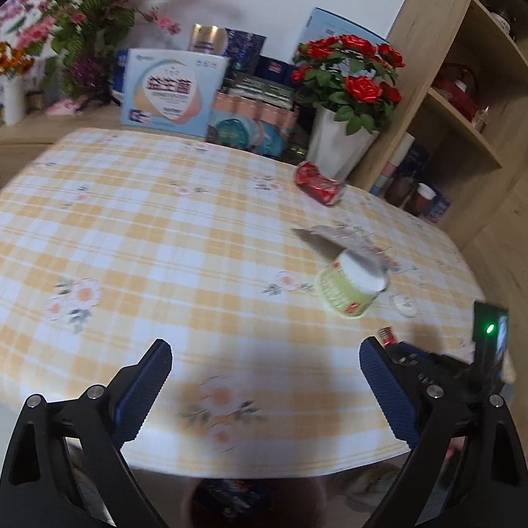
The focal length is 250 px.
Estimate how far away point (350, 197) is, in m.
0.56
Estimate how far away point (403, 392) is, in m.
0.07
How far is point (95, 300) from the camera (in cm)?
21.4
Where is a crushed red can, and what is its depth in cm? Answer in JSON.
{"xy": [327, 191], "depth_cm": 44.6}
